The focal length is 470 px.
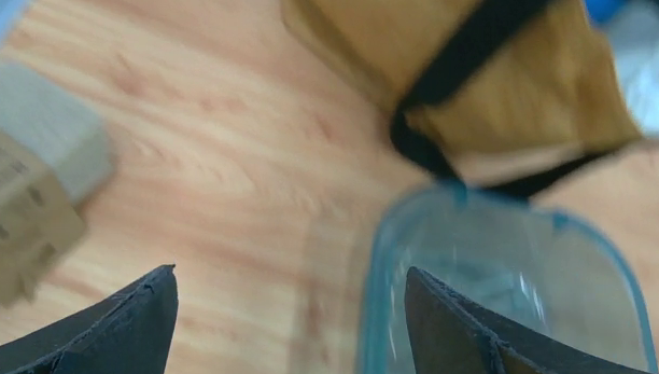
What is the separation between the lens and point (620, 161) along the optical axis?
596 millimetres

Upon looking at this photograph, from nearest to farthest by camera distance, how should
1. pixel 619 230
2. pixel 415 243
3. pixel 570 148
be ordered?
pixel 570 148 < pixel 415 243 < pixel 619 230

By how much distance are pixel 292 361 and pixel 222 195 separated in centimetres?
14.8

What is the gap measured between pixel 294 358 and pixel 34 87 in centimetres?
27.2

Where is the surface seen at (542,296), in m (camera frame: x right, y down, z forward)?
(0.195, 0.102, 0.438)

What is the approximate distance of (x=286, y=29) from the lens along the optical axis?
0.49 metres

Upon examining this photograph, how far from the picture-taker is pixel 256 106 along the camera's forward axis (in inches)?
17.25

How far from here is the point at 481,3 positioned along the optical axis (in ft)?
0.94

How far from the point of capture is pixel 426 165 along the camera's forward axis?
47.1 centimetres

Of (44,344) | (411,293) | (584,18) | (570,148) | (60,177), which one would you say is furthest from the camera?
(570,148)

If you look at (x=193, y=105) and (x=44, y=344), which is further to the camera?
(x=193, y=105)

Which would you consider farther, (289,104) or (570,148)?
(289,104)

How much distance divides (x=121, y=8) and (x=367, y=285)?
0.34 m

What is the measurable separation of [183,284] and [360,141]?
0.22 m

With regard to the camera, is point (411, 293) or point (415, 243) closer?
point (411, 293)

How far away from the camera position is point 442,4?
12.83 inches

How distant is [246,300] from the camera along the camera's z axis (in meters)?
0.36

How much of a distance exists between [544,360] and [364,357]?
0.32 metres

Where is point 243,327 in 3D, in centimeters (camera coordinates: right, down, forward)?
(-6.7, 11.0, 35.4)

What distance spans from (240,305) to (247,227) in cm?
6.6

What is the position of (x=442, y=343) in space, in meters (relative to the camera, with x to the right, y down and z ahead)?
(0.027, 0.038, 0.112)

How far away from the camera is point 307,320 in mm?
375

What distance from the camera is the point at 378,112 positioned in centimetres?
48.8
